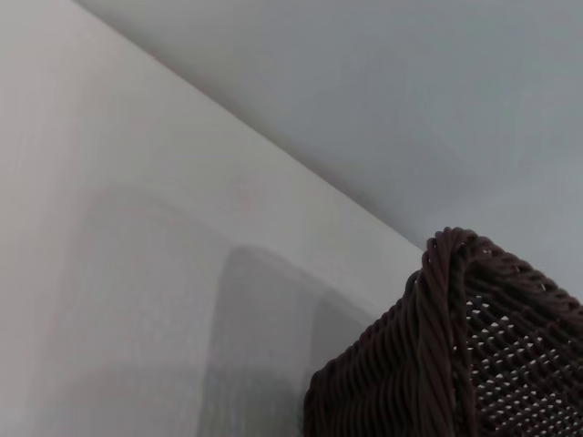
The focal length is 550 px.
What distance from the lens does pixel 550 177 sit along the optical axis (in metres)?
0.43

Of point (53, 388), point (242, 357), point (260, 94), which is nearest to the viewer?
point (53, 388)

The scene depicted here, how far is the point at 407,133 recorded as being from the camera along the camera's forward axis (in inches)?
15.29

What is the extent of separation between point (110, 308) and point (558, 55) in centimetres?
29.8

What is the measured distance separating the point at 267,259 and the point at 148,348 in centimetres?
10.1

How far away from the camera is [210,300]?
257 mm

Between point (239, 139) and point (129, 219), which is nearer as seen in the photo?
point (129, 219)

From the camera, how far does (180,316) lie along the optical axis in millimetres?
239

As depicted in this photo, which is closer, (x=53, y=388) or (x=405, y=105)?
(x=53, y=388)

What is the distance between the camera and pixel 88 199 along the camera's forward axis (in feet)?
0.75

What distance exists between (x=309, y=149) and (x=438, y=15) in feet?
0.40

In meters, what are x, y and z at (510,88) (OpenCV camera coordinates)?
(0.145, -0.085, 0.361)

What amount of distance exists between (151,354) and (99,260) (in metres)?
0.04

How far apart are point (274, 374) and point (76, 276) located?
108 millimetres

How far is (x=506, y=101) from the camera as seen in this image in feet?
1.21

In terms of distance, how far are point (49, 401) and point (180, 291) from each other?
7.6cm

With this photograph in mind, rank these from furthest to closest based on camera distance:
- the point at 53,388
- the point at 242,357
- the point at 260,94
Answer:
the point at 260,94 > the point at 242,357 > the point at 53,388

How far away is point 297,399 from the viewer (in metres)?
0.27

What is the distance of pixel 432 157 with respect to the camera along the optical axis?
1.341 ft

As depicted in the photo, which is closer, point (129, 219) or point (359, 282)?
point (129, 219)

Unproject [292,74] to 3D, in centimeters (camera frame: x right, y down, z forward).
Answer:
(0.5, -9.1, 34.4)

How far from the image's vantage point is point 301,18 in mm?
315

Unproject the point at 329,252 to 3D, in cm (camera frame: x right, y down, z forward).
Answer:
(2.8, 2.1, 35.9)
